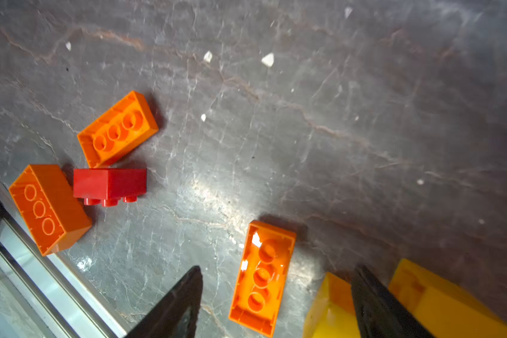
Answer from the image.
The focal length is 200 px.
**Question:** From the camera's view, the orange two-by-four brick seen at (269, 246) is not on which side of the red lego seen at (107, 185): right or left?
**Answer:** left

**Question:** Splitting the photo into two halves along a vertical line through the gripper, is the red lego seen at (107, 185) found in the left or right part?
**Answer:** left

**Question:** If the yellow block seen at (454, 316) were in the middle of the frame, which direction, left or right, would the camera turn to put the orange two-by-four brick seen at (269, 246) there instead?
**Answer:** left

